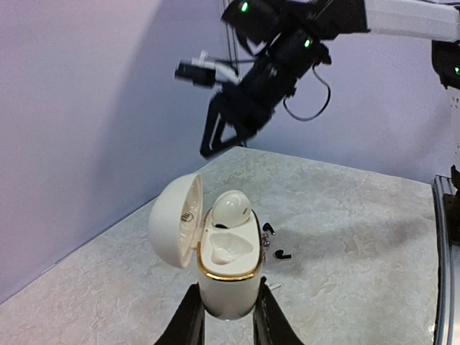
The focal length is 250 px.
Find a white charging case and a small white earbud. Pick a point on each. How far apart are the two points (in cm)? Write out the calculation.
White charging case: at (228, 253), depth ≈ 8.0 cm
Small white earbud: at (231, 212), depth ≈ 9.5 cm
Offset across the image ≈ 1.2 cm
Depth offset = 9.5 − 8.0 = 1.5 cm
Total distance = √(offset across the image² + depth offset²) = √(1.2² + 1.5²) = 1.9 cm
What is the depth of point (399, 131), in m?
0.599
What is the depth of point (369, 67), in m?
0.582
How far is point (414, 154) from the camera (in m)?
0.593
